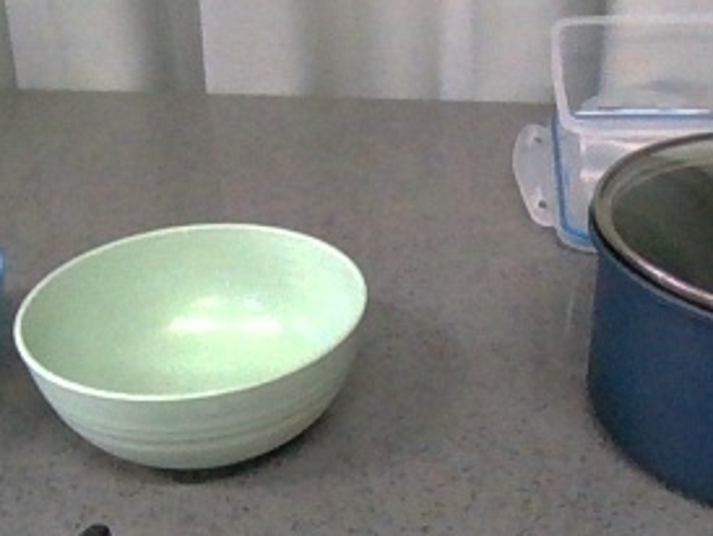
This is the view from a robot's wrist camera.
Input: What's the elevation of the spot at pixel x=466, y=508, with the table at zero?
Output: Approx. 0 mm
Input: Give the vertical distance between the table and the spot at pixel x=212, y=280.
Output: Approx. 35 mm
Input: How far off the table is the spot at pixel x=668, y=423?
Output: Approx. 31 mm
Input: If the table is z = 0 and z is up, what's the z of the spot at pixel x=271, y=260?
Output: Approx. 45 mm
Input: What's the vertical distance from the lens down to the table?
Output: Approx. 259 mm
